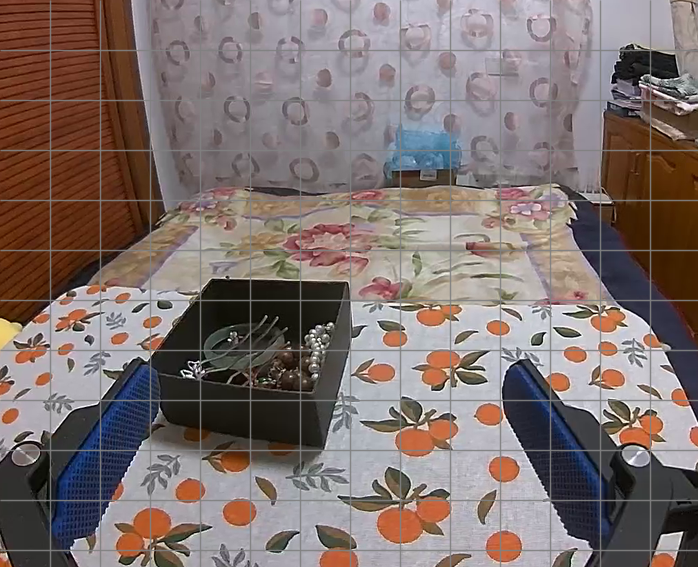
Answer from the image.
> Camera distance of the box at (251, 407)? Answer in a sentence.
The camera is 26.5 centimeters from the box at (251, 407).
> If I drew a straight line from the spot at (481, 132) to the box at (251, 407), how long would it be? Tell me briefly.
About 202.6 centimeters.
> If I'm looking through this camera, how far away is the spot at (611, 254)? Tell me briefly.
Roughly 101.1 centimeters from the viewpoint.
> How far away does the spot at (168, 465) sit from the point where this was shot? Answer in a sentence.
It's 26.5 centimeters away.
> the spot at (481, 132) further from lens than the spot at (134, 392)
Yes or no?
yes
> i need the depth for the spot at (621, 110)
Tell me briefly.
Looks like 167.0 centimeters.
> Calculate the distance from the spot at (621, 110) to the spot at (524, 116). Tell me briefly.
Close to 52.7 centimeters.
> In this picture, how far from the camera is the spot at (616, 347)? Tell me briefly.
Depth: 32.3 centimeters.
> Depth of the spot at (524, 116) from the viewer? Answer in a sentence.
I'd say 186.7 centimeters.
